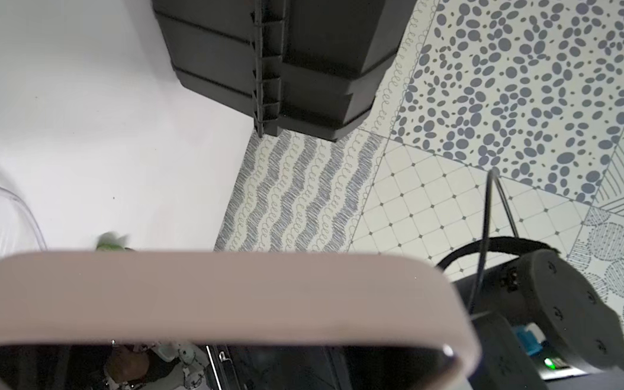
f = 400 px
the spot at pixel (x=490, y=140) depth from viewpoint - 79.2 centimeters.
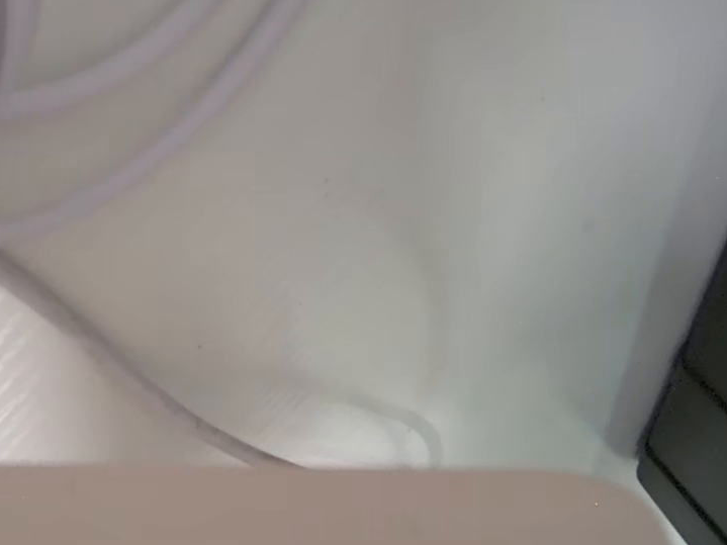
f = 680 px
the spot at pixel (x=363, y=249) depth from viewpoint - 15.0 centimeters.
